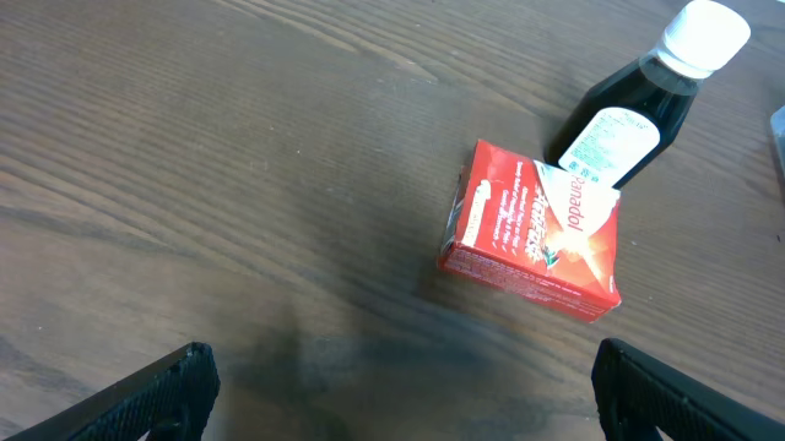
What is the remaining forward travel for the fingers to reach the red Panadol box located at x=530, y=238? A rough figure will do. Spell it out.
ten centimetres
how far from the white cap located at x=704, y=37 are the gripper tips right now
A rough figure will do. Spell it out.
twenty centimetres
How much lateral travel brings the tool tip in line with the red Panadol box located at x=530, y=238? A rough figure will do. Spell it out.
seven centimetres to the right
